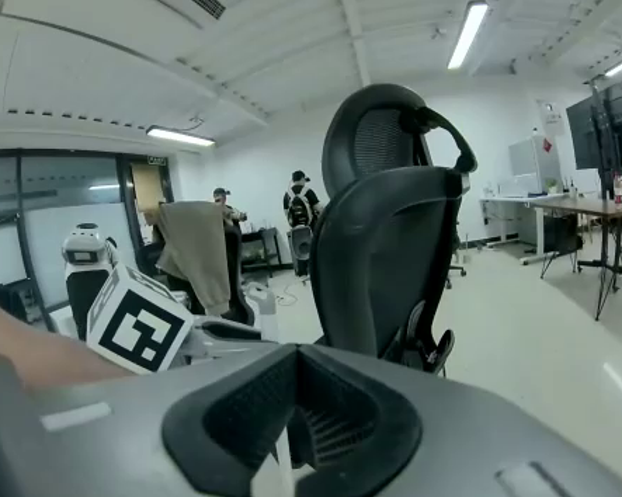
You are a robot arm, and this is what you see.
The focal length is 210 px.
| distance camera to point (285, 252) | 390 cm |
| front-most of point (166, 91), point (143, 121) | Point (166, 91) |
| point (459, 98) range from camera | 245 cm |
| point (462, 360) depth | 103 cm |
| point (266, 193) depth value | 374 cm |
